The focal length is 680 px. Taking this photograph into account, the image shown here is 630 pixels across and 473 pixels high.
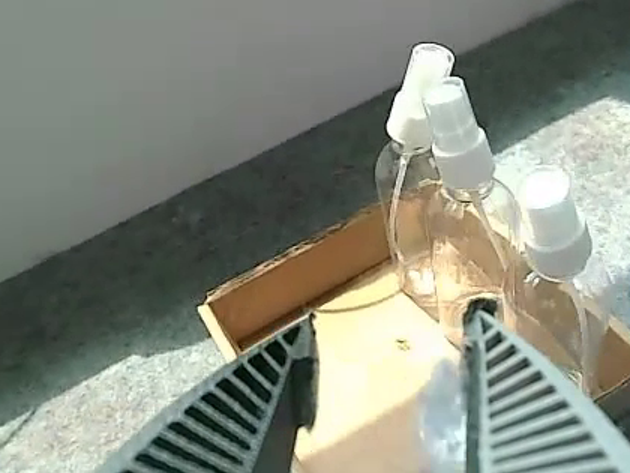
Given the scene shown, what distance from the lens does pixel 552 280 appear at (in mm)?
236

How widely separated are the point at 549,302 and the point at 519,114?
245 mm

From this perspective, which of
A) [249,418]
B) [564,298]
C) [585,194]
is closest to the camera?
[249,418]

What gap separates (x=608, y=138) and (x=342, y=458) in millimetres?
264

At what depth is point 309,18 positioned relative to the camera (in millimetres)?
445

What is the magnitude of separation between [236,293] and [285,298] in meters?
0.031

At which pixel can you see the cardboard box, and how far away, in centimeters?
(267, 304), 36.8 centimeters

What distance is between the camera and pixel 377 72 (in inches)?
19.54

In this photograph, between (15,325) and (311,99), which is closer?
(15,325)

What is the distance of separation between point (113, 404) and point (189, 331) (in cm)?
5.6

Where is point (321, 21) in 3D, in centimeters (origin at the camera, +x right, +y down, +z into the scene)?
(0.5, -14.3, 45.1)

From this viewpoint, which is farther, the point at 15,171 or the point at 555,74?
the point at 555,74

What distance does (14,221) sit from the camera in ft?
1.417

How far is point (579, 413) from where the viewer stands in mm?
96

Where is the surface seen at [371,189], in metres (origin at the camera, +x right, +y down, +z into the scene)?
(0.037, -0.030, 0.438)

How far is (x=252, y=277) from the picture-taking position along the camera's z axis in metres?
0.356

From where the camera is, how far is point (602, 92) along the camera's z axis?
0.459 meters

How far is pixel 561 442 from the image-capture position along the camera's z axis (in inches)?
3.61
